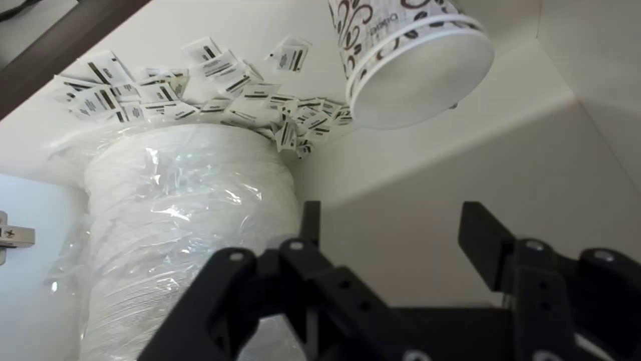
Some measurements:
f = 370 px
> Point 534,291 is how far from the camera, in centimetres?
Maybe 9.1 centimetres.
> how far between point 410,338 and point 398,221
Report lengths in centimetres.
The distance is about 40.9 centimetres.
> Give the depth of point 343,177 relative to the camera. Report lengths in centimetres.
51.5 centimetres or so.
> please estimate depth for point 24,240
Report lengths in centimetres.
Close to 36.2 centimetres.
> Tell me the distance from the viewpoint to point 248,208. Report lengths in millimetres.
About 346 millimetres.
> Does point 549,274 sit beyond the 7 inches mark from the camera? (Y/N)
N
